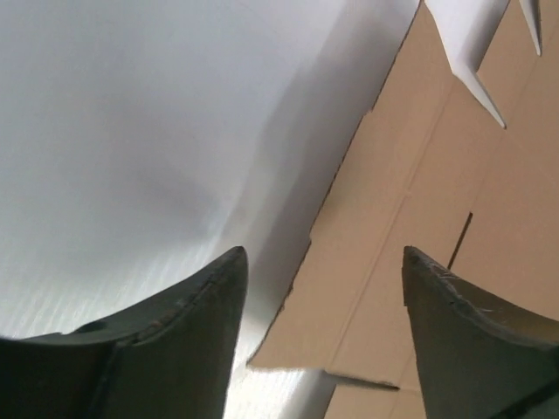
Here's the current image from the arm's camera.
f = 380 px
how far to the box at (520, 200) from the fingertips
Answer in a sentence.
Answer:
The box at (520, 200) sits 19 cm from the gripper's fingertips.
